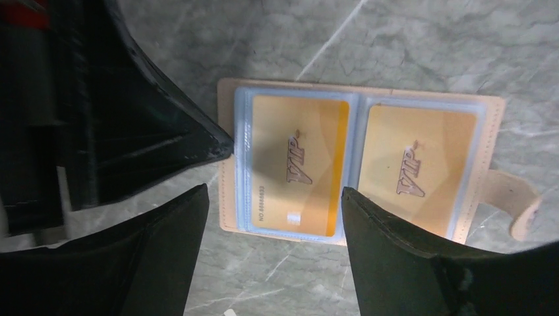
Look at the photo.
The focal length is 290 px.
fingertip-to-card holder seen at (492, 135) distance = 12.5 cm
